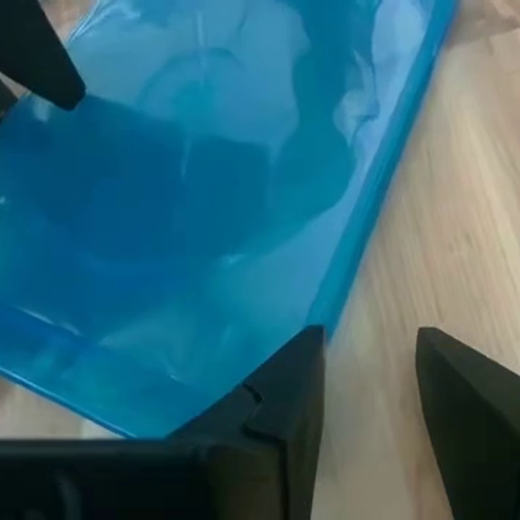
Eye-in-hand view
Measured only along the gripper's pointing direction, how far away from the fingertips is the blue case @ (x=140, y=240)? approx. 42 mm
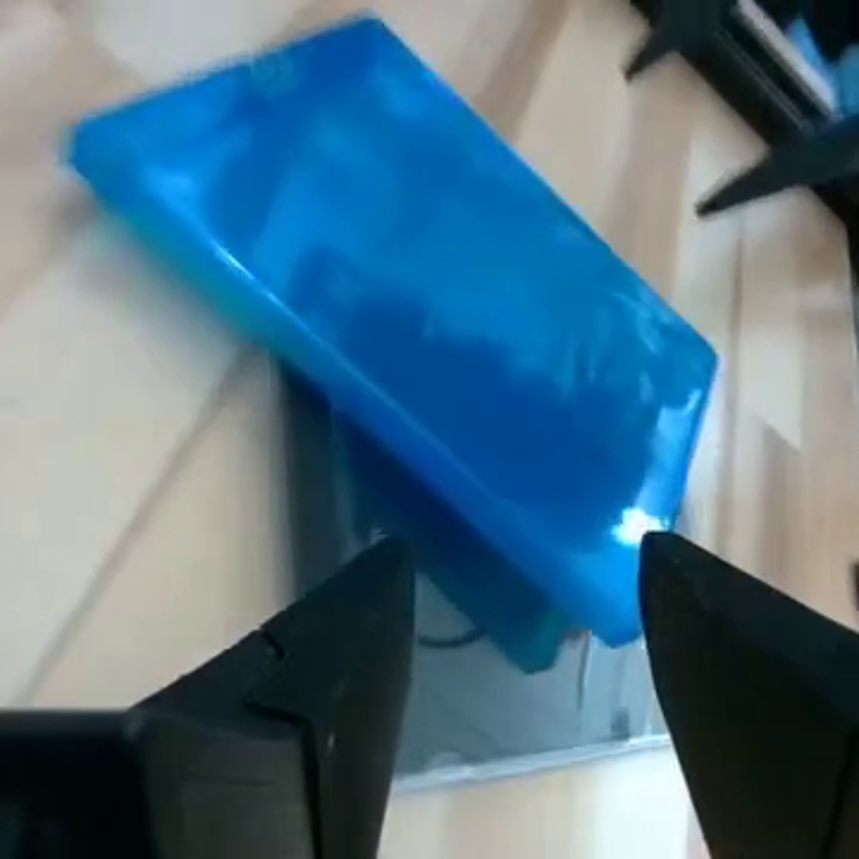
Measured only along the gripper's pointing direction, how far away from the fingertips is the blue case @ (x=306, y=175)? approx. 106 mm
